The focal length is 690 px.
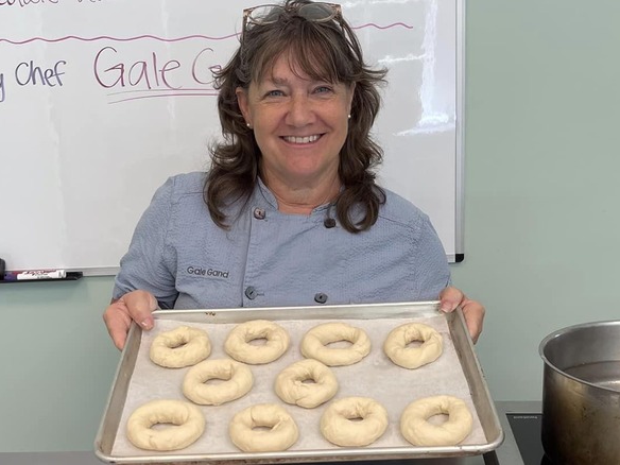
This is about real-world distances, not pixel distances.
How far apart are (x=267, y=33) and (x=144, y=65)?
65 cm

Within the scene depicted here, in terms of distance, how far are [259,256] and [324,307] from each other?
8.2 inches

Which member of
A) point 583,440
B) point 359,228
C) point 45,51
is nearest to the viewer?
point 583,440

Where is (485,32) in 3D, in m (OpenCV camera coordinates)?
(0.50, -0.57, 2.02)

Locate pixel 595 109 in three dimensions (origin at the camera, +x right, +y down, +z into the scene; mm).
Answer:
(832, -359, 2078)

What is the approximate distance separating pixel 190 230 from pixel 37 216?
2.30 feet

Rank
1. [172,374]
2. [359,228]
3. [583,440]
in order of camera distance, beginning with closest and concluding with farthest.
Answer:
1. [583,440]
2. [172,374]
3. [359,228]

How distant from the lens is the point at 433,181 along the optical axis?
2.09 m

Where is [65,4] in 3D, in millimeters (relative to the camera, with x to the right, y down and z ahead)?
(-695, -647, 1943)

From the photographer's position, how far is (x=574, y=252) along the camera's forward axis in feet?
7.15

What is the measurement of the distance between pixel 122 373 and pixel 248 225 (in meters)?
0.49

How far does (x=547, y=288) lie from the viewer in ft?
7.24

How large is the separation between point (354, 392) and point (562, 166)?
1.15 m

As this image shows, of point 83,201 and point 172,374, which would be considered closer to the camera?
point 172,374

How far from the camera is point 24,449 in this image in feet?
7.43

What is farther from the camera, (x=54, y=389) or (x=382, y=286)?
(x=54, y=389)

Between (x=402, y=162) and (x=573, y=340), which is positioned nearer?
(x=573, y=340)

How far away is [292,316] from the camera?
4.88ft

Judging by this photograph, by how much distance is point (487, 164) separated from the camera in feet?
6.91

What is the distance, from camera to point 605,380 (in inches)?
48.3

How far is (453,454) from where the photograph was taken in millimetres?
1061

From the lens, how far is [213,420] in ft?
4.09

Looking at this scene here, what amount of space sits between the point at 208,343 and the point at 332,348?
252 mm
